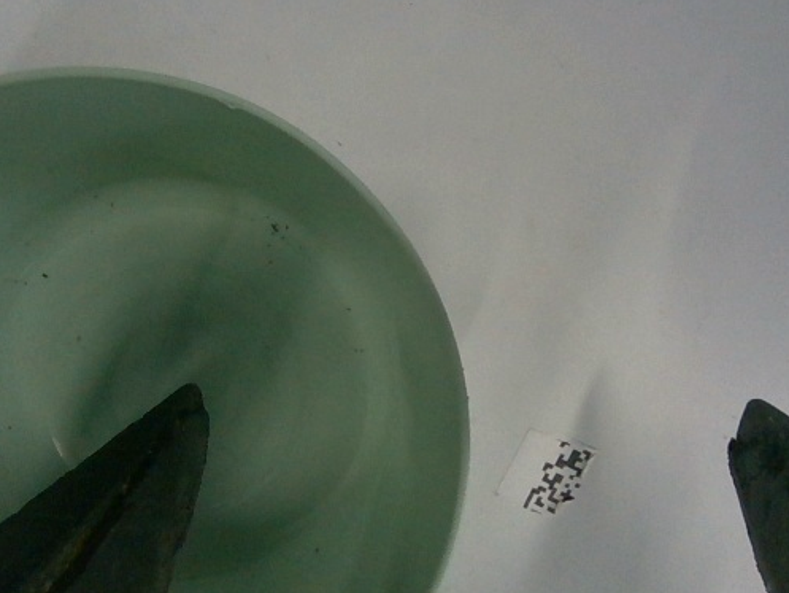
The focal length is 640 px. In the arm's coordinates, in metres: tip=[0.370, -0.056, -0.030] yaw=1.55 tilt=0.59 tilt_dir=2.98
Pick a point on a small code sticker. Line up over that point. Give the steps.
Small code sticker: pixel (554, 472)
Going straight down, the gripper lands at: (456, 396)
Error right in the picture ≈ 0.027 m
Error up in the picture ≈ -0.021 m
Picture right, in the arm's axes = (cos(yaw), sin(yaw)) = (cos(1.55), sin(1.55)) = (0.021, 1.000)
Picture up, in the arm's axes = (-sin(yaw), cos(yaw)) = (-1.000, 0.021)
Move = error right × picture right + error up × picture up = 0.027 × (0.021, 1.000) + (-0.021) × (-1.000, 0.021) = (0.022, 0.027) m
Goal = tip + move = (0.370, -0.056) + (0.022, 0.027) = (0.392, -0.029) m
Distance to move = √(0.022² + 0.027²) = 0.035 m
Lined up to begin with (within 0.02 m)? 0.035 ≥ 0.02, so no
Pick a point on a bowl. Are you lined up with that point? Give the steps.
Bowl: pixel (134, 348)
Going straight down, the gripper lands at: (456, 396)
Error right in the picture ≈ -0.068 m
Error up in the picture ≈ 0.006 m
Picture right, in the arm's axes = (cos(yaw), sin(yaw)) = (cos(1.55), sin(1.55)) = (0.021, 1.000)
Picture up, in the arm's axes = (-sin(yaw), cos(yaw)) = (-1.000, 0.021)
Move = error right × picture right + error up × picture up = -0.068 × (0.021, 1.000) + 0.006 × (-1.000, 0.021) = (-0.007, -0.068) m
Goal = tip + move = (0.370, -0.056) + (-0.007, -0.068) = (0.363, -0.124) m
Distance to move = √((-0.007)² + (-0.068)²) = 0.068 m
Lined up (within 0.02 m)? 0.068 ≥ 0.02, so no
